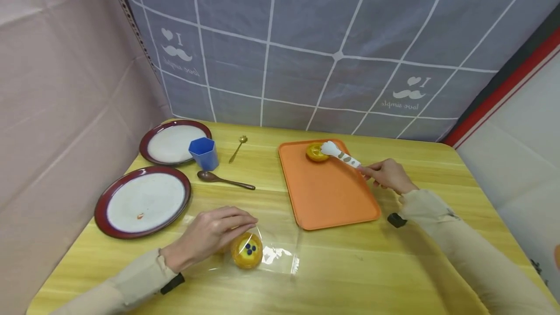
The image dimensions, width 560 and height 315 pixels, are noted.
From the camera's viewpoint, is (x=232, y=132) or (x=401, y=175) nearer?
(x=401, y=175)

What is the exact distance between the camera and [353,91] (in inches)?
21.39

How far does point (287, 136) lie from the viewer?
2.224 feet

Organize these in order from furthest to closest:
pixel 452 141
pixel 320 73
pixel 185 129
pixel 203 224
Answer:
pixel 452 141, pixel 185 129, pixel 320 73, pixel 203 224

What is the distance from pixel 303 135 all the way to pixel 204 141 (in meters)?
0.32

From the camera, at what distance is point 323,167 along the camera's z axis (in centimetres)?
59.3

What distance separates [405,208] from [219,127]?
58.4 cm

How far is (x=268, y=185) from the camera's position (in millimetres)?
549

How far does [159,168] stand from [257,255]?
371 mm

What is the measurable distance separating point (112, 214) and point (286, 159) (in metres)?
0.45

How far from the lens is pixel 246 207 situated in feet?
1.63

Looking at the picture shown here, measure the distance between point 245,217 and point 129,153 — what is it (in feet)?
1.49

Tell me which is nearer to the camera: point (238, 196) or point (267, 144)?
point (238, 196)

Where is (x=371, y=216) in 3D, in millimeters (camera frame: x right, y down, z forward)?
(222, 162, 501)

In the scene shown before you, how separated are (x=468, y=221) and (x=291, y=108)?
21.62 inches

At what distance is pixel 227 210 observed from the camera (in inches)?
13.88

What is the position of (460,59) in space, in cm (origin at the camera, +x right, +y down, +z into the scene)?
(42.4, -25.5, 48.2)

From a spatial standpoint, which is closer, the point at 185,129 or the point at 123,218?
the point at 123,218

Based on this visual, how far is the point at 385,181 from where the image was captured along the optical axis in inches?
17.81

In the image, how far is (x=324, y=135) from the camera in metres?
0.69

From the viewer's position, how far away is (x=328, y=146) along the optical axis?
589mm

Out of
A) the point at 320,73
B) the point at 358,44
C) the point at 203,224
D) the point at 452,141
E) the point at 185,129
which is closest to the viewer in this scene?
the point at 203,224

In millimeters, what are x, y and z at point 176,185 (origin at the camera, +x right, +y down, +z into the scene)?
(-270, 81, 525)
